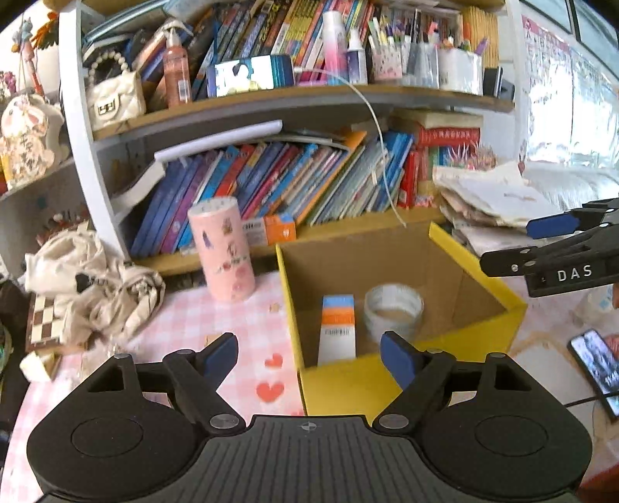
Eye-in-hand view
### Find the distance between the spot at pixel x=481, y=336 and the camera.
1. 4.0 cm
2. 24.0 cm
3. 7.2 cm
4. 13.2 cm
2

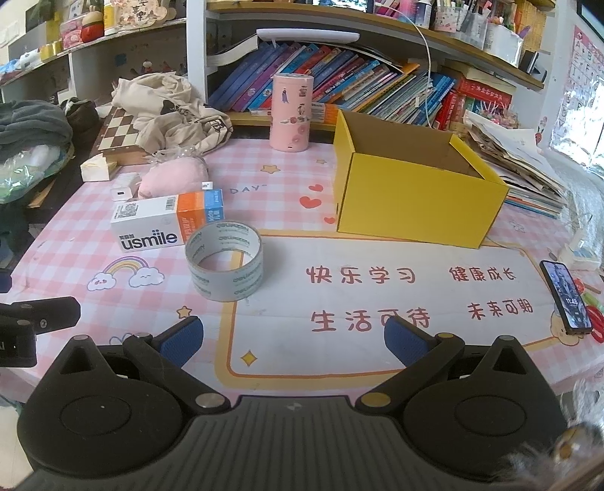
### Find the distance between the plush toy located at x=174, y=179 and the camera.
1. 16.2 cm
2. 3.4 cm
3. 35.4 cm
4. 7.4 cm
3

